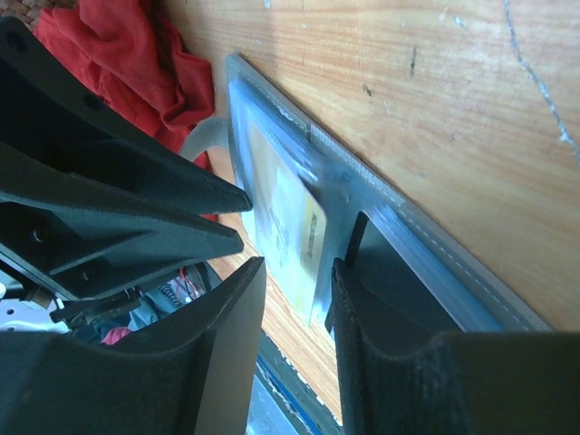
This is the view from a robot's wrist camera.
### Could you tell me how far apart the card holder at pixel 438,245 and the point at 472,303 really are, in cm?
1.7cm.

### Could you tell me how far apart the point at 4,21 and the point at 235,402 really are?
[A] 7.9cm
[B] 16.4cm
[B]

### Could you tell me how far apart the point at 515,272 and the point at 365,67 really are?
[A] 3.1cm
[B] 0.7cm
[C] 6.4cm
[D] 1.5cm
[C]

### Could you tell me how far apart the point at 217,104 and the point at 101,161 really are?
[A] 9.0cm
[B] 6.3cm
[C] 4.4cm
[B]

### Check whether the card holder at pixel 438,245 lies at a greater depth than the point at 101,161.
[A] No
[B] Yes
[A]

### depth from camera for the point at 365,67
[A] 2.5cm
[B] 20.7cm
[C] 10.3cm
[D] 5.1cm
[C]

